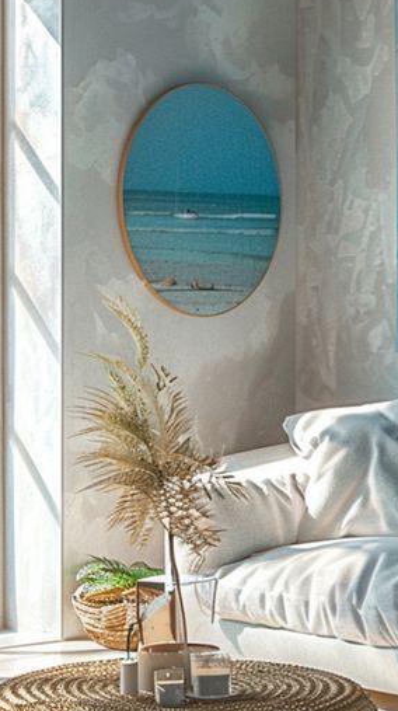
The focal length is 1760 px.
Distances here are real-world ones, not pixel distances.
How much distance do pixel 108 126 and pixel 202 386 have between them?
0.79 meters

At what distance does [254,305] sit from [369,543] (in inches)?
47.7

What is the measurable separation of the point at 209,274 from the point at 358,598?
1404 mm

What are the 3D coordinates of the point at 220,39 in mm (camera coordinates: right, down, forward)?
(62, -903, 5037)

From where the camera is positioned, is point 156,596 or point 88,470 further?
point 88,470

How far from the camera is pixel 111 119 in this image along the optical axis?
480cm

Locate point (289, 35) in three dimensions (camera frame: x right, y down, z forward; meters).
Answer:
(0.27, -0.95, 5.21)

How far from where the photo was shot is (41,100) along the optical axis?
477 centimetres

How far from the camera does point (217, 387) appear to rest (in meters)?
5.05

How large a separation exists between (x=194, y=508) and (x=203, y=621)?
1.53m

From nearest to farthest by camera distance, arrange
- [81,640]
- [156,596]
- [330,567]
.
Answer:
[156,596]
[330,567]
[81,640]

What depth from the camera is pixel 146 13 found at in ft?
16.0

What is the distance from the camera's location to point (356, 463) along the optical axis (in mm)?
4413

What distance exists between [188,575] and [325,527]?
1.20 feet

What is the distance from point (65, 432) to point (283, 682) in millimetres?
1743

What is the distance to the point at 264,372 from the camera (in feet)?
16.9

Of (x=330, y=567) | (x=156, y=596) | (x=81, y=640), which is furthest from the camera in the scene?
(x=81, y=640)

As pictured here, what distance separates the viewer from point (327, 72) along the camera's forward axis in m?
5.12

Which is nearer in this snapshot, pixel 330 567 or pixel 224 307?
pixel 330 567

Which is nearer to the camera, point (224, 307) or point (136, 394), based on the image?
point (136, 394)

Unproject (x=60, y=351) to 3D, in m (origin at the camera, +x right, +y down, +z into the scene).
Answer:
(-0.37, -0.01, 4.71)

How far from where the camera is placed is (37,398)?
4.78 meters

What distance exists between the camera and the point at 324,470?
4428mm
